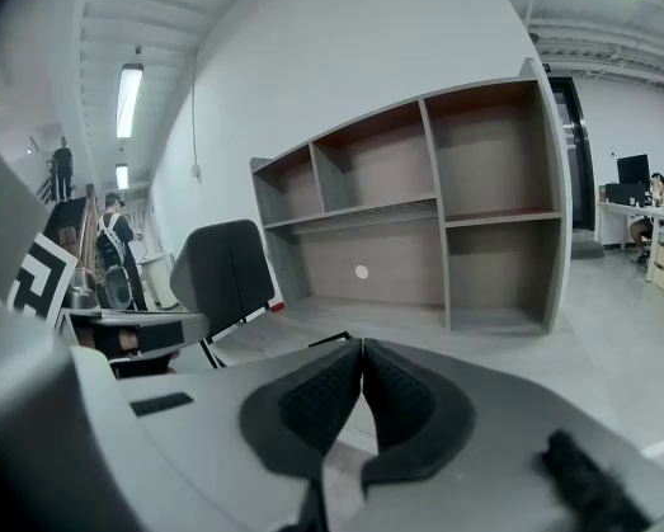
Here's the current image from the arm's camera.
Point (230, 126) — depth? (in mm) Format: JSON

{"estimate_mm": 895}

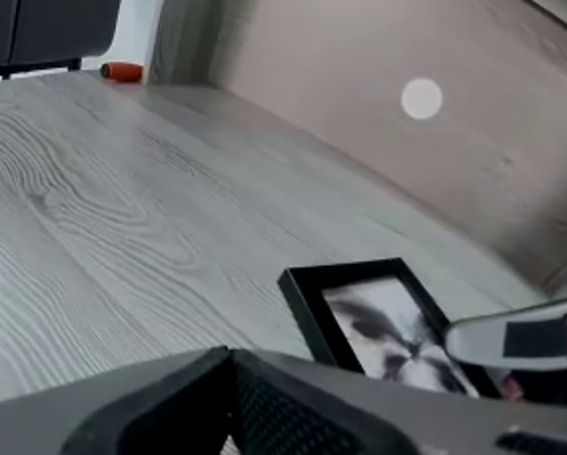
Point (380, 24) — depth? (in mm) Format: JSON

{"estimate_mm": 325}

